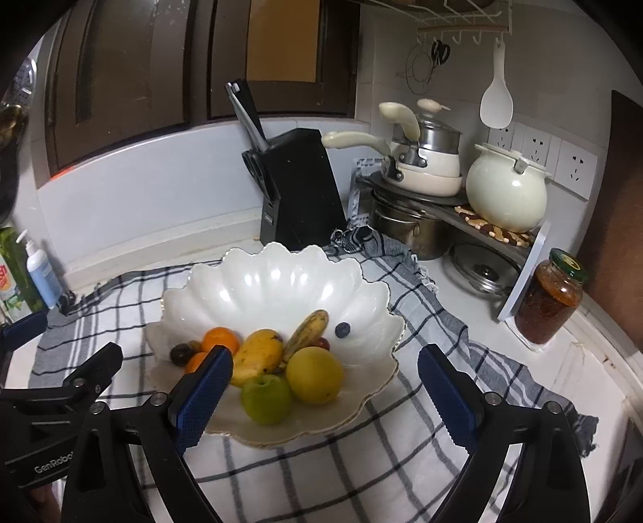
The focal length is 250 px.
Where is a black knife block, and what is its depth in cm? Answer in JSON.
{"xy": [302, 211], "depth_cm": 43.0}
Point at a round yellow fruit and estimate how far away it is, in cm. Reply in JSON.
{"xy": [313, 373], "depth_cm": 21.4}
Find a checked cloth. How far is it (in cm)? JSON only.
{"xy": [389, 467], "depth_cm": 18.3}
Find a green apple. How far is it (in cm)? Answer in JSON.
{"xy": [266, 396], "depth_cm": 19.4}
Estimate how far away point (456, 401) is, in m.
0.069
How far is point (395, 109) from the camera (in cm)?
25.8
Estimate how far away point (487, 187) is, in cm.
31.9
